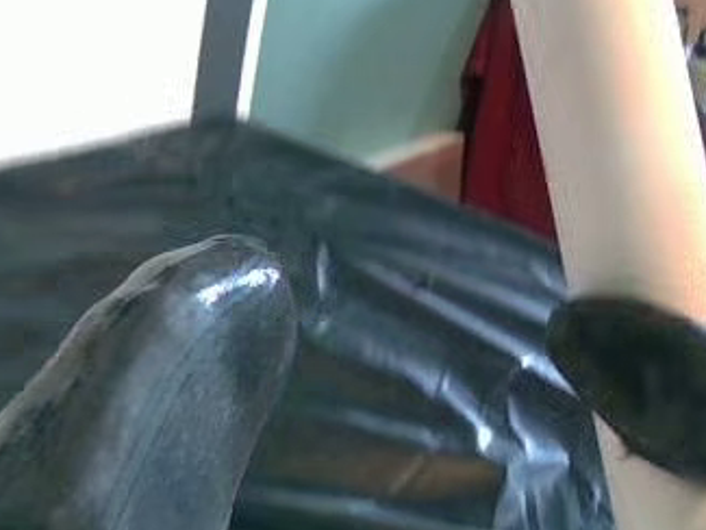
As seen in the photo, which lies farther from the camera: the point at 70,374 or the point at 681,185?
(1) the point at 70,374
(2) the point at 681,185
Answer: 2
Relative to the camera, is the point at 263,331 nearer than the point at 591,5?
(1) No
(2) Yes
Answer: 2
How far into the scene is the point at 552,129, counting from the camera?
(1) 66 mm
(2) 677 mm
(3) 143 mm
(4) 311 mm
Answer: 3
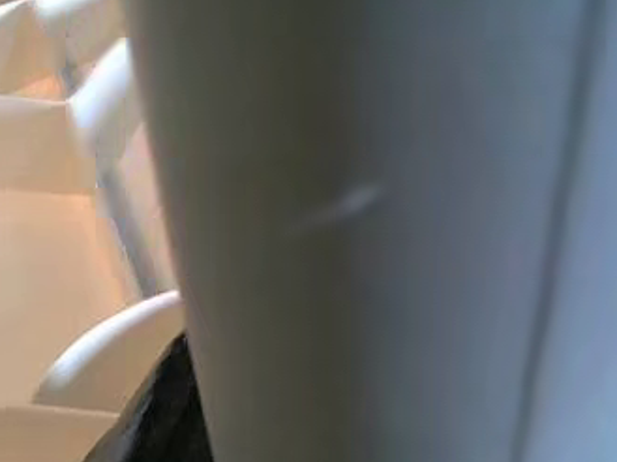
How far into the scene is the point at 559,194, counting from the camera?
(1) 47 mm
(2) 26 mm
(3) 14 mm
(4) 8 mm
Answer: 1
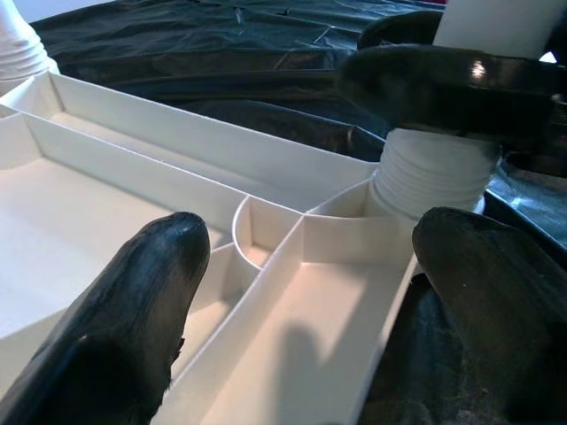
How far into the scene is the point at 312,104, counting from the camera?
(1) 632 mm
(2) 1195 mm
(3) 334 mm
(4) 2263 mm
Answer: 3
